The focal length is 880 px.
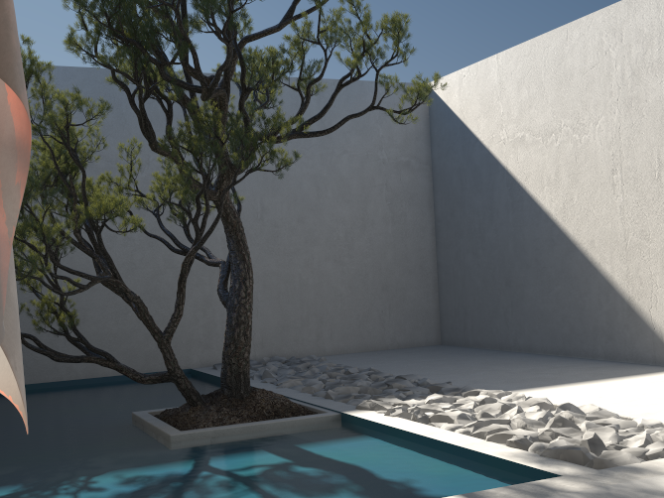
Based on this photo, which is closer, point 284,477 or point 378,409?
point 284,477

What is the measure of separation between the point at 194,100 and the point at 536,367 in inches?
137

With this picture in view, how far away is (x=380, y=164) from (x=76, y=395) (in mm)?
3847

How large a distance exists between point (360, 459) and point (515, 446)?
0.70 m

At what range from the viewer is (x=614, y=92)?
6.77m

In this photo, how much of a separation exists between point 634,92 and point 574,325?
195 cm

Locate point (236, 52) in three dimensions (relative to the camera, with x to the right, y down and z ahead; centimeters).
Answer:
(-51, -106, 479)

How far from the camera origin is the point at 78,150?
543 centimetres

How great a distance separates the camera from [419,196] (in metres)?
9.19

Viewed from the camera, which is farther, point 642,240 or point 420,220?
point 420,220

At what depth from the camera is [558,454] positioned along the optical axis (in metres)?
3.55

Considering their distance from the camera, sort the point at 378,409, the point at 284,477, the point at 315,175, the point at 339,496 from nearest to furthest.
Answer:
the point at 339,496, the point at 284,477, the point at 378,409, the point at 315,175

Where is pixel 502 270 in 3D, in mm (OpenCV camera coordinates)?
(1592, 200, 8172)

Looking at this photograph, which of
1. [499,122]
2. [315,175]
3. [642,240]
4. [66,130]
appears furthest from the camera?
[315,175]

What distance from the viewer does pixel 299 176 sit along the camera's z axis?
864 cm

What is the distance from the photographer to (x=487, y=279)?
8394 millimetres

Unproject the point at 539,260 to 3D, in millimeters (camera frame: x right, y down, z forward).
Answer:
(1817, 101, 7674)

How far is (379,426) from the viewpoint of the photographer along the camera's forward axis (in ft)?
15.2

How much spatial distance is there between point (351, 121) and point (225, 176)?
389 centimetres

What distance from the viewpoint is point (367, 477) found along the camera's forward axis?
3.62 metres

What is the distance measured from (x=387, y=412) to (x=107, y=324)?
3759 mm

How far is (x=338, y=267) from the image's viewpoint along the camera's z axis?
8771 millimetres

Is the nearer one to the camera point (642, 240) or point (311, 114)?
point (642, 240)
